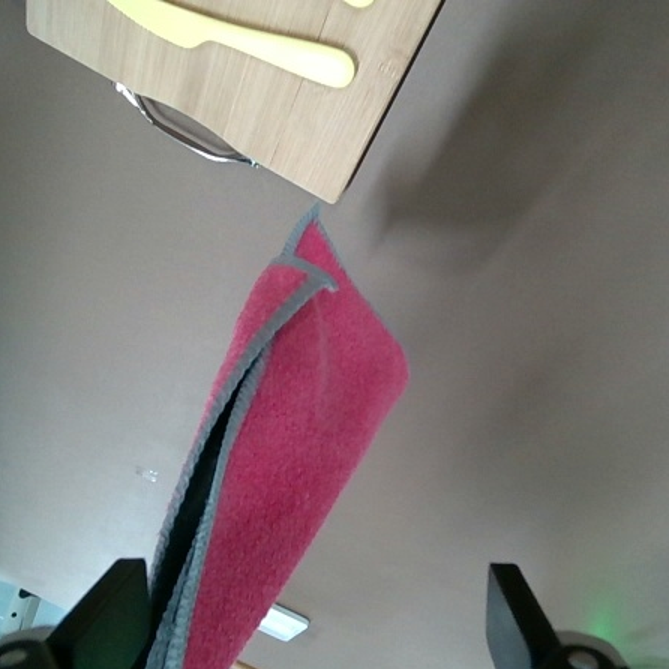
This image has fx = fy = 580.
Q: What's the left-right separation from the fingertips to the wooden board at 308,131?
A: left 0.9 in
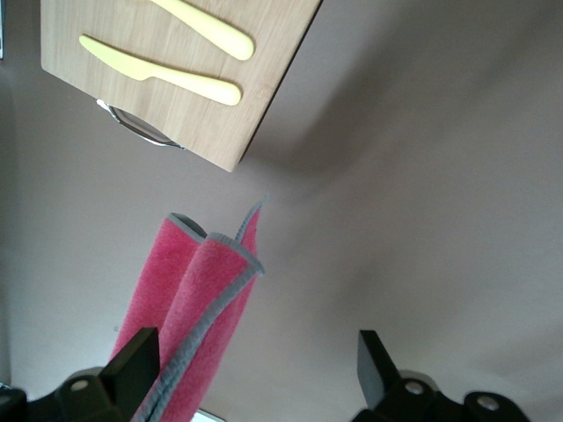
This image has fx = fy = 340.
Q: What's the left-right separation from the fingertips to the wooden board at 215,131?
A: left 2.4 in
